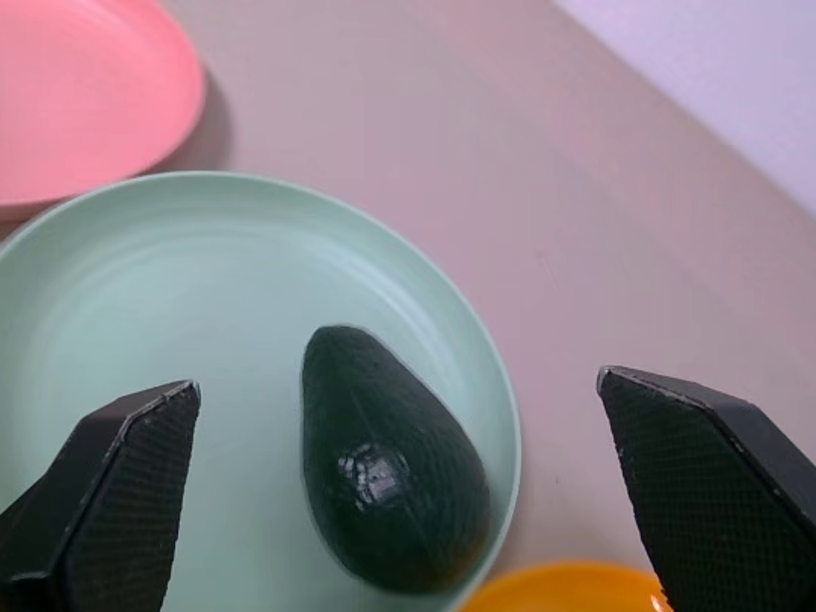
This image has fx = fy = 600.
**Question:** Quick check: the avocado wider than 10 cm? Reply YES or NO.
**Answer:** NO

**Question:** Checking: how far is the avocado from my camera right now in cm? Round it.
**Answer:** 17 cm

